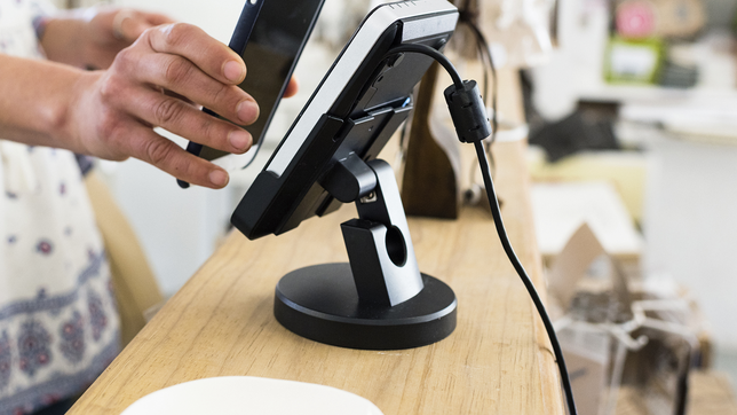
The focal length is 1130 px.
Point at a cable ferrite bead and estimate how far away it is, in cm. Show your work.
Pixel: (468, 112)
Edge pixels: (462, 81), (477, 140)
Apparent span = √((477 - 462)² + (140 - 81)²) = 61 px
Actual span ≈ 3.1 cm
Depth = focal length × actual span / apparent span = 1130 × 3.1 / 61 = 57.4 cm
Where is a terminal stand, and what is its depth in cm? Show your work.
Pixel: (369, 274)
Edge pixels: (353, 153), (373, 347)
Apparent span = √((373 - 353)² + (347 - 153)²) = 195 px
Actual span ≈ 10.5 cm
Depth = focal length × actual span / apparent span = 1130 × 10.5 / 195 = 60.8 cm
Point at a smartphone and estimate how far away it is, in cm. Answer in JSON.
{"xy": [275, 37], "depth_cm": 63.6}
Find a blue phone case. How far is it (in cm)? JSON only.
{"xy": [256, 9], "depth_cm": 59.7}
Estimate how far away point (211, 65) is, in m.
0.590
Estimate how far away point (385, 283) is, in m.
0.604
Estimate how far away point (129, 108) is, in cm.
62.5
